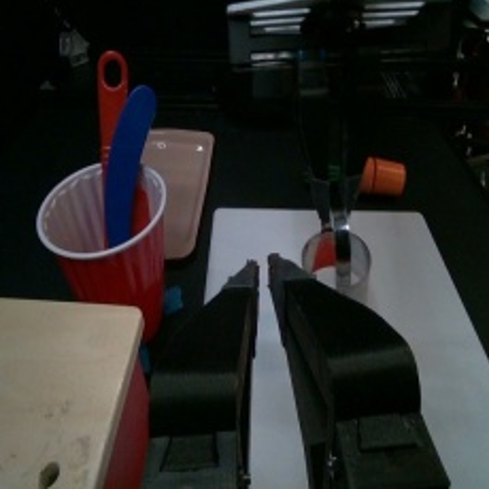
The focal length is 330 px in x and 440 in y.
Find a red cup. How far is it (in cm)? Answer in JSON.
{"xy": [71, 220], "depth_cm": 27.8}
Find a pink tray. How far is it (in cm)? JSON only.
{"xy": [181, 158], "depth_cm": 48.8}
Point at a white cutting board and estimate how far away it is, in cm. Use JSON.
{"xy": [477, 436], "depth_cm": 26.4}
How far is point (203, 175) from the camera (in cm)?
45.8
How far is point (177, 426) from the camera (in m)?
0.070
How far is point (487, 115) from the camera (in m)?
0.583
